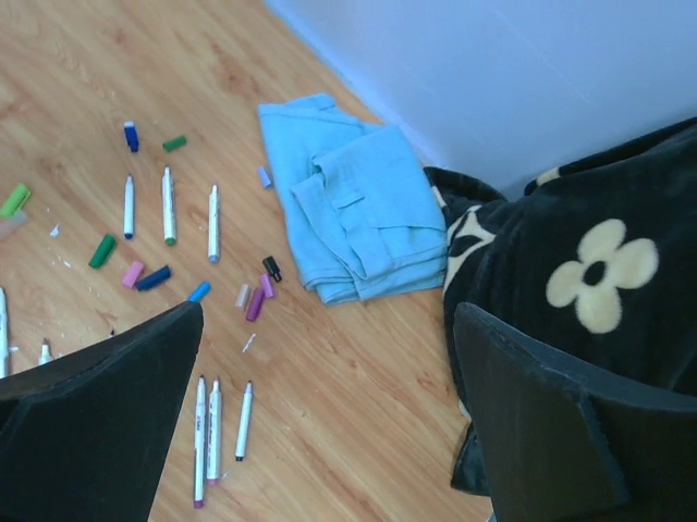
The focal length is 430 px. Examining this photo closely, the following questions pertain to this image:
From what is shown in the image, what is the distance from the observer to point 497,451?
0.363 ft

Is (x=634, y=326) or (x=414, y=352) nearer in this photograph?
(x=634, y=326)

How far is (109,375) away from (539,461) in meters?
0.093

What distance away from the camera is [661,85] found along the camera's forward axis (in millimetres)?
465

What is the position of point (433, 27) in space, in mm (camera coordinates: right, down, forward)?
(122, -318, 579)

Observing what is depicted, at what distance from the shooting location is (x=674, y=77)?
454 millimetres

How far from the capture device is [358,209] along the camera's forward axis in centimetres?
59.2

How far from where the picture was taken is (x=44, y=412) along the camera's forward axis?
7.2 cm

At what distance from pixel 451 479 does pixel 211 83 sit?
64.0 cm

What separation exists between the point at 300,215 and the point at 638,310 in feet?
1.270

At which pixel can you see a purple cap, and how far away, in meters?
(254, 303), 0.518 meters

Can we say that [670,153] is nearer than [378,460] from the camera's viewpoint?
Yes

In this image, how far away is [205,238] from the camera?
1.758 feet

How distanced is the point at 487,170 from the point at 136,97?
0.526m

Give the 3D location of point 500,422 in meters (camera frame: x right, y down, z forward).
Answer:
(0.040, 0.042, 0.109)

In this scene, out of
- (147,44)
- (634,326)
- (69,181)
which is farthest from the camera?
(147,44)

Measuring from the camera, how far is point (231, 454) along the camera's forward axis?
0.462m

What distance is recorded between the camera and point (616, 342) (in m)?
0.382
